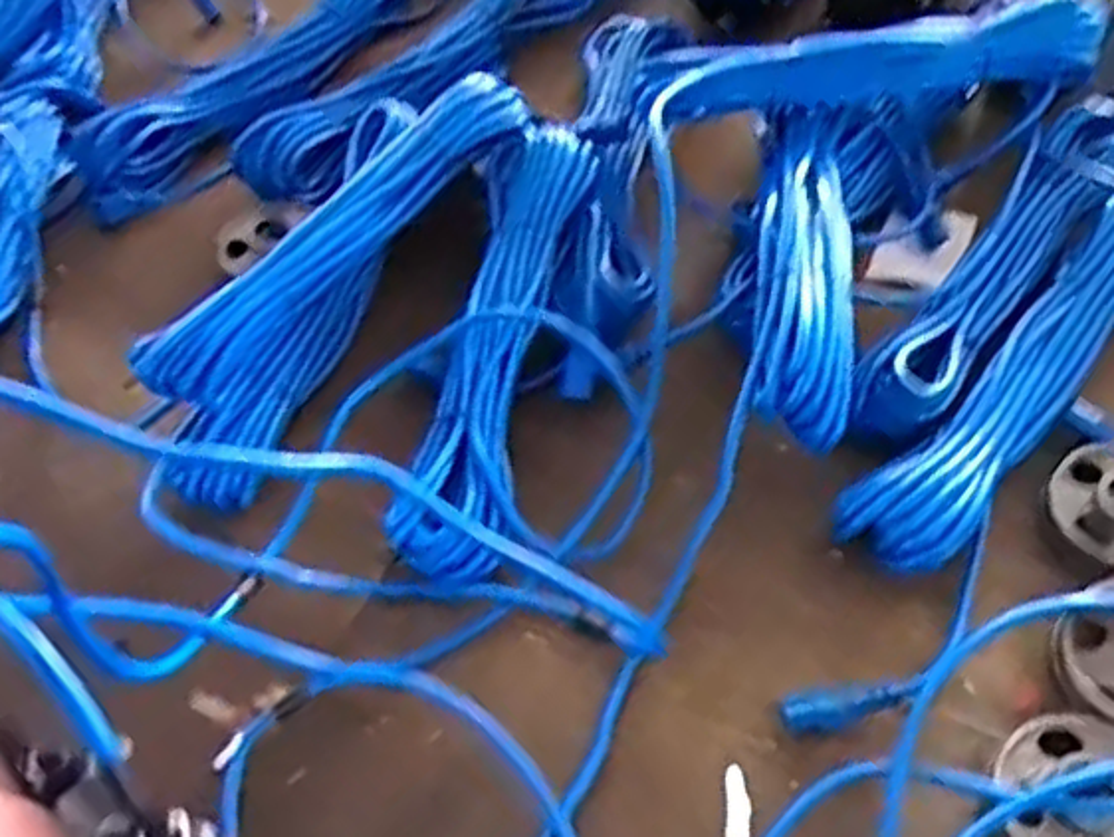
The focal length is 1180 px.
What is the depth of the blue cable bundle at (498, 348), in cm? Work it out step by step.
Edges: (556, 129), (431, 578)
Real span ≈ 31.4 cm
Apparent span = √((556 − 431)² + (578 − 129)²) = 466 px
Depth = focal length × real span / apparent span = 1180 × 31.4 / 466 = 79.5 cm
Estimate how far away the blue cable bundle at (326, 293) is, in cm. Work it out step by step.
Edges: (490, 74), (181, 496)
Real span ≈ 36.1 cm
Apparent span = √((490 − 181)² + (496 − 74)²) = 523 px
Depth = focal length × real span / apparent span = 1180 × 36.1 / 523 = 81.4 cm
